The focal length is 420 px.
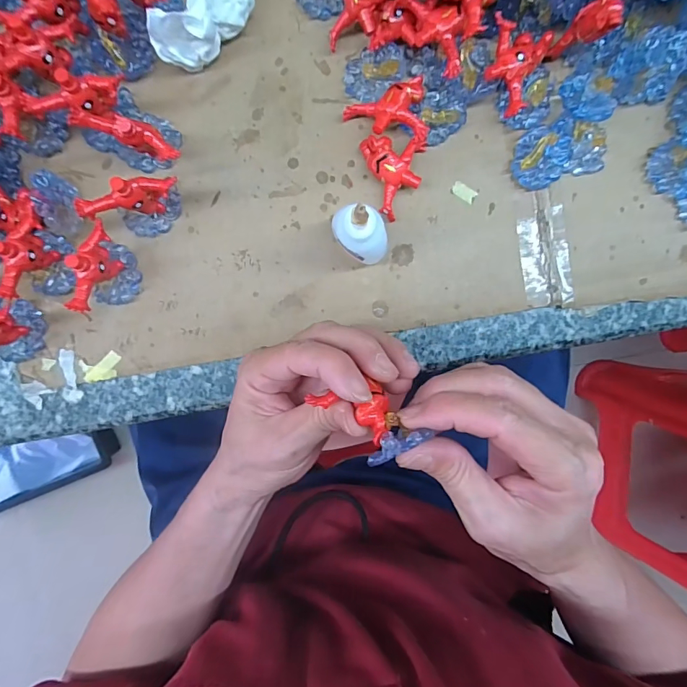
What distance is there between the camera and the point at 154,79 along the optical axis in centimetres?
26.0

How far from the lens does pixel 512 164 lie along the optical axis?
25.2 cm

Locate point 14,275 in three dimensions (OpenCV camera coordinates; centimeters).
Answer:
(-17.6, -3.7, 22.6)

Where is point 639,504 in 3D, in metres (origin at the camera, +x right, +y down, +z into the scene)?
(0.739, 0.401, 1.051)

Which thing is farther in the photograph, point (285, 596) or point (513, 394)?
point (285, 596)

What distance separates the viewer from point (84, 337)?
26.9 centimetres

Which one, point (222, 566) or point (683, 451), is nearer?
point (222, 566)

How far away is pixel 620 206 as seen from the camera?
0.26m

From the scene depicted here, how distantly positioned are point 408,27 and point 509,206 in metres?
0.12

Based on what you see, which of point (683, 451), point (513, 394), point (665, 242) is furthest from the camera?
point (683, 451)

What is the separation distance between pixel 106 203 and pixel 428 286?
186mm

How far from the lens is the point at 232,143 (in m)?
0.26

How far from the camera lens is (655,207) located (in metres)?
0.26

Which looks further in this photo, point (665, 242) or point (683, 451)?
point (683, 451)

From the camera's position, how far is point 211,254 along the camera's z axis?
264 millimetres

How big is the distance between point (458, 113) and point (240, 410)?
0.696 feet

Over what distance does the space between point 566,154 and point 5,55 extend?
1.017ft

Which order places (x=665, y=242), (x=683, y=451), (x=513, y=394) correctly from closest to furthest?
(x=513, y=394), (x=665, y=242), (x=683, y=451)

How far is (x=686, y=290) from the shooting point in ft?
0.86

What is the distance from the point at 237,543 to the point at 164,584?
0.167ft

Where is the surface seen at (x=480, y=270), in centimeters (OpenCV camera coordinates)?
(8.5, -4.5, 26.1)

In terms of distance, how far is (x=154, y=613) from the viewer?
0.26 m

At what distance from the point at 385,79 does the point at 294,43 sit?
6.1 cm
